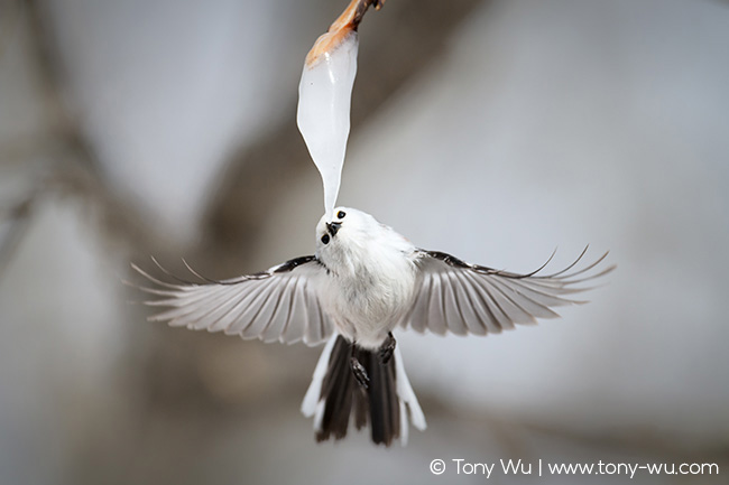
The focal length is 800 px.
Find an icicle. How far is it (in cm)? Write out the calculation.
Pixel: (328, 105)
Opposite edges: (325, 211), (332, 34)
Size in pixels = √((332 - 325)² + (211 - 34)²) = 177 px
True size ≈ 5.2 cm
Depth = focal length · true size / size in pixels = 800 · 5.2 / 177 = 23.5 cm
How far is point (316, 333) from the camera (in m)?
0.320
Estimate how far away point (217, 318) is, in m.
0.300
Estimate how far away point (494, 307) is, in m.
0.299
